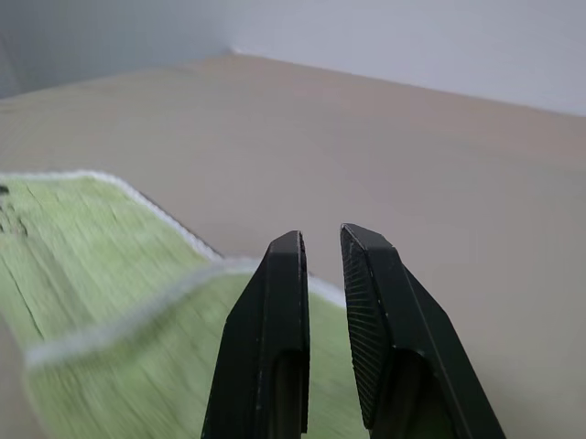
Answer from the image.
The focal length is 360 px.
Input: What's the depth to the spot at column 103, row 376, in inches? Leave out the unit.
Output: 6.9
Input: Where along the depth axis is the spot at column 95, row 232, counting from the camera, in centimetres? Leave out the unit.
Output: 26.8
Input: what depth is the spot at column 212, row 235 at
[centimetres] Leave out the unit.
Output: 26.9
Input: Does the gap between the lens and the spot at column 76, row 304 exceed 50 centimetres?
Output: nope
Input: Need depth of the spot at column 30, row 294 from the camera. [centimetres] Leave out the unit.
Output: 22.2
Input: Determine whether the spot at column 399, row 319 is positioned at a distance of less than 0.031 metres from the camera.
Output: nope
